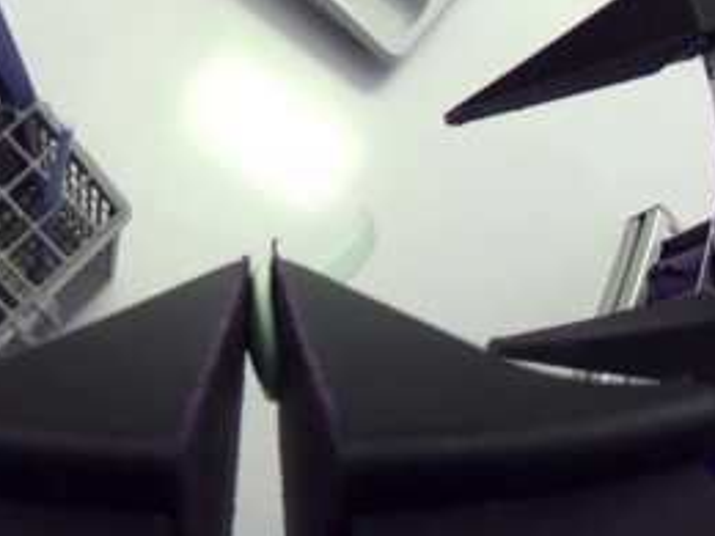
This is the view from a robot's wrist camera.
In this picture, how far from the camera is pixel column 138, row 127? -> approx. 0.359 m
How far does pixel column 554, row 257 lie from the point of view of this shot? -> approx. 0.457 m
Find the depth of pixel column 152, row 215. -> approx. 0.352 m
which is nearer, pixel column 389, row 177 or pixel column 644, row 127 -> pixel column 389, row 177
